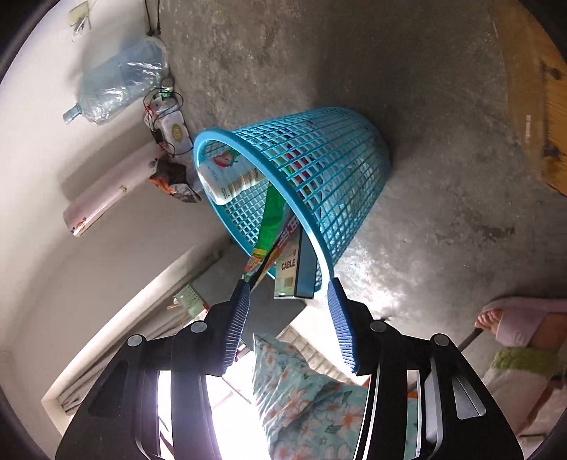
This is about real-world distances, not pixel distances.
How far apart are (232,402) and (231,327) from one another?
282.7 cm

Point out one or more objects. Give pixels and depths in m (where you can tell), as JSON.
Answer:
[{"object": "green wrapper", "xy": [273, 219]}, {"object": "cable box", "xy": [292, 265]}, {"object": "basket", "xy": [340, 166], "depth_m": 0.200}, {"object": "clear bottle", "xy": [227, 177]}]

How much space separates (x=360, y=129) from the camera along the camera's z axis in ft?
0.80

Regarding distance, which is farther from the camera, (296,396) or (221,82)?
(221,82)

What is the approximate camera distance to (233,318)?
89 millimetres

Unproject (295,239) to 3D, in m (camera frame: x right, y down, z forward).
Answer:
(0.006, 0.008, 0.249)

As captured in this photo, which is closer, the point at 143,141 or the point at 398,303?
the point at 398,303

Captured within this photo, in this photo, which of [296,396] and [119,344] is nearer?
[296,396]

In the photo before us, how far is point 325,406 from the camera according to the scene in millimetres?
295

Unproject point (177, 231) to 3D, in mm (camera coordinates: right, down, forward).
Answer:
(-650, -6, 1137)

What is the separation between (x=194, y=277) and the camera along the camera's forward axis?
4.163 feet

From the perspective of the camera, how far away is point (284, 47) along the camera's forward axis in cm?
27.0

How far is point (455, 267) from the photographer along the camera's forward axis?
308 mm

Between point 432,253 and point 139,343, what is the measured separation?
42.0 centimetres

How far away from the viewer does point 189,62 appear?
1.527ft

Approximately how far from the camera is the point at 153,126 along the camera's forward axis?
30.08 inches

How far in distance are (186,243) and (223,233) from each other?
0.24 meters
